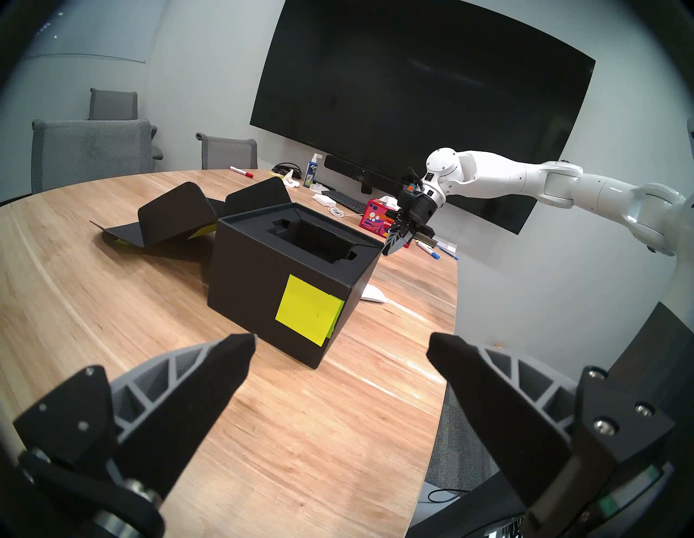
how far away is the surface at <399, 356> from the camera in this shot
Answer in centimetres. 48.0 centimetres
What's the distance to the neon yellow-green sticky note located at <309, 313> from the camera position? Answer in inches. 13.7 inches
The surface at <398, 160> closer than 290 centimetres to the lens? yep
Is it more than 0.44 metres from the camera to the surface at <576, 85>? yep
